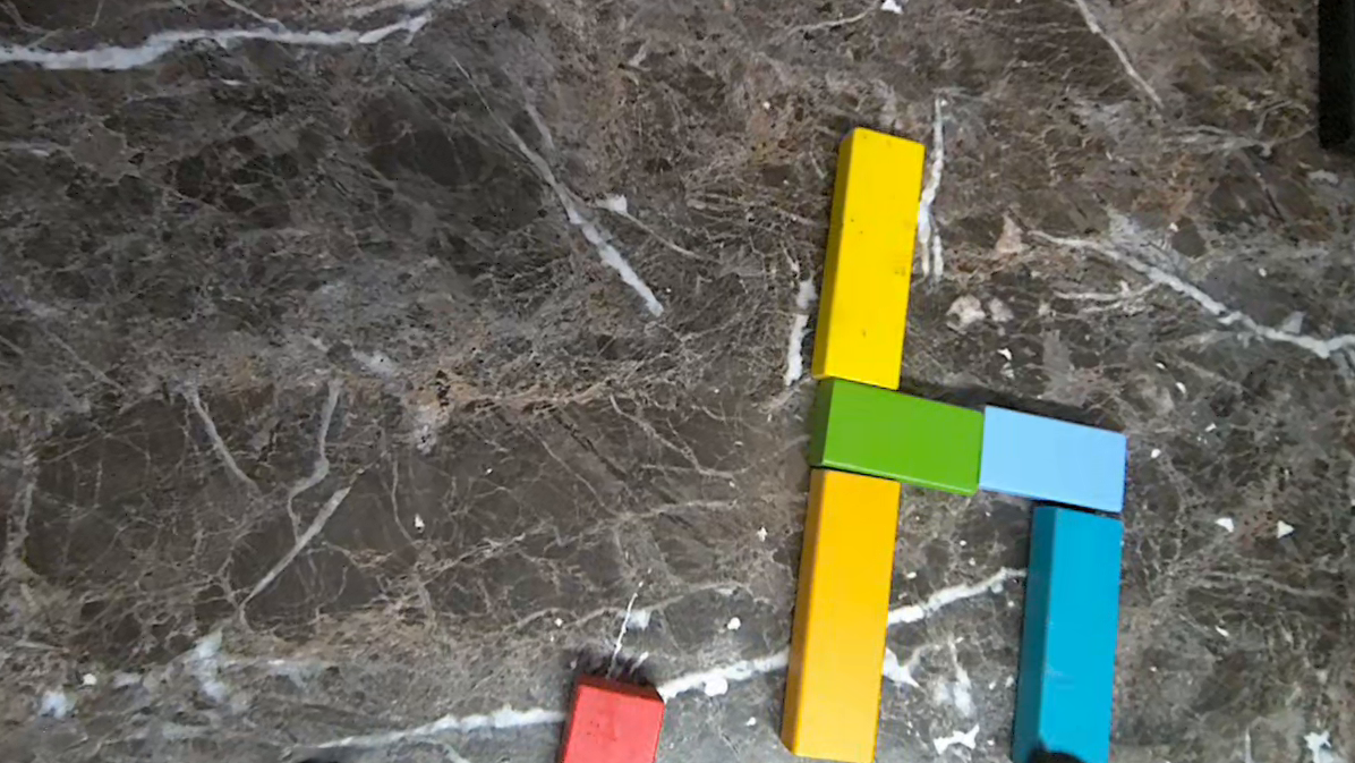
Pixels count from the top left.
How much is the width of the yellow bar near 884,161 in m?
0.032 meters.
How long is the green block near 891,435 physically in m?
0.065 meters.
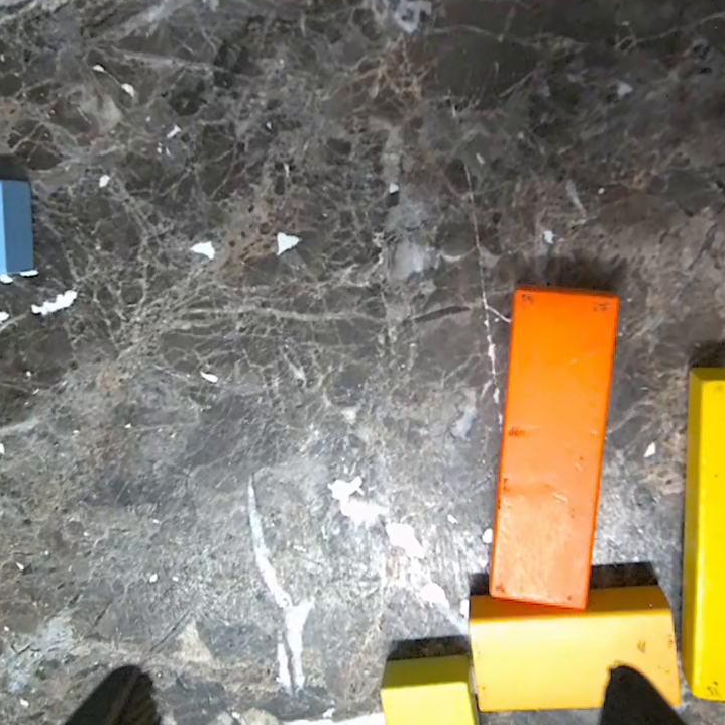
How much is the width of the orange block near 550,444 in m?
0.028 meters.
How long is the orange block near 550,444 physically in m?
0.089 meters.
